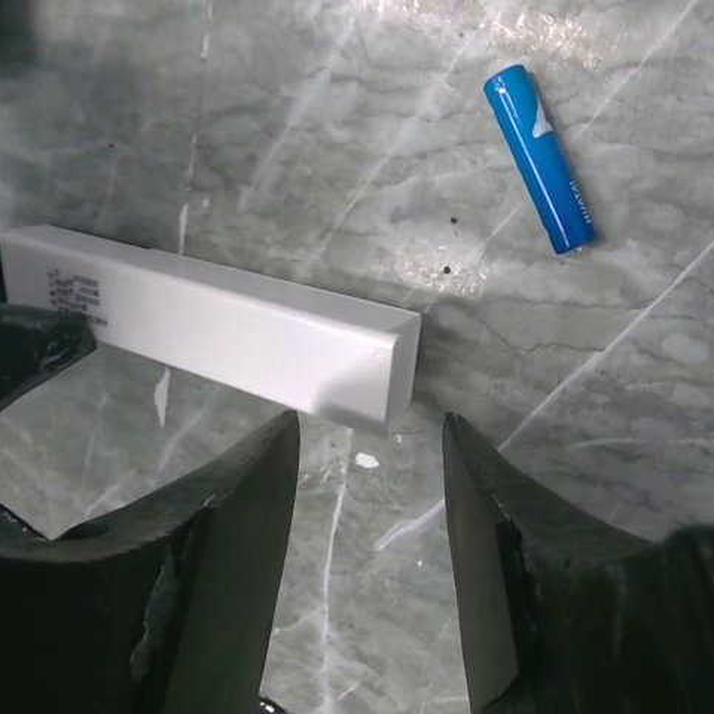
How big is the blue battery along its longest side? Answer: Approximately 43 mm
